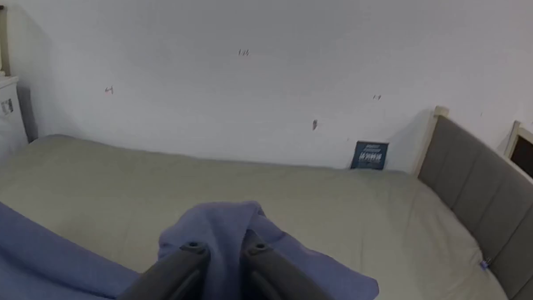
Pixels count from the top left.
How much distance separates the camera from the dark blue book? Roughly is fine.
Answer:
Roughly 109 centimeters
